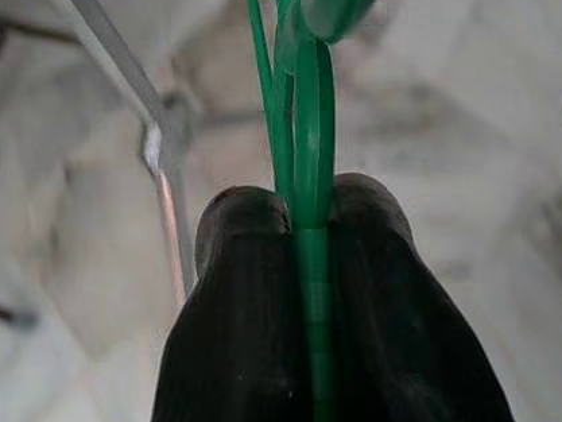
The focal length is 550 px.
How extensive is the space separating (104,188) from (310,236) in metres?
0.842

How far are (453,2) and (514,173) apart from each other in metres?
0.321

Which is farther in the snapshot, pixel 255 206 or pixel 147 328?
pixel 147 328

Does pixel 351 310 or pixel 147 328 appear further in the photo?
pixel 147 328

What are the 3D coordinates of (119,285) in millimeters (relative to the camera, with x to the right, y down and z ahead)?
(-235, 108, 802)

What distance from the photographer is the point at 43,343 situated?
787 mm

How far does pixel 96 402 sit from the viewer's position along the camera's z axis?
73.6 centimetres

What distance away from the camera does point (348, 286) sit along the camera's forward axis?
68 millimetres

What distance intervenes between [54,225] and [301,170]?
85.4cm

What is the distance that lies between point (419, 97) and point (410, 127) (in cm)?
5.5

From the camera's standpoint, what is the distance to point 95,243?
32.86 inches

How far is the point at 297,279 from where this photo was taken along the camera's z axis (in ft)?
0.230

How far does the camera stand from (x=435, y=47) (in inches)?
34.63

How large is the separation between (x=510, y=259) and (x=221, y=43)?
1.877 ft

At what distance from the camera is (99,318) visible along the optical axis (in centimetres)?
78.6

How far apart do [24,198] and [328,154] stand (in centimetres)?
90.6

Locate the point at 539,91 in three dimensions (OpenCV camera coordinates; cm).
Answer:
(38.9, -18.1, 82.8)

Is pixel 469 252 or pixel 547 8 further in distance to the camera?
pixel 547 8

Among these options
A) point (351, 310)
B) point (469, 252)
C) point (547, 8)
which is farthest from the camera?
point (547, 8)

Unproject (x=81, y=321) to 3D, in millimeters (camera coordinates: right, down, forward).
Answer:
(-285, 158, 788)

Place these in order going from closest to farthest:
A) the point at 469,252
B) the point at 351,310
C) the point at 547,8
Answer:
the point at 351,310
the point at 469,252
the point at 547,8

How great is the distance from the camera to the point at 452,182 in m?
0.795

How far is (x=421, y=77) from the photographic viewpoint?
0.862 meters
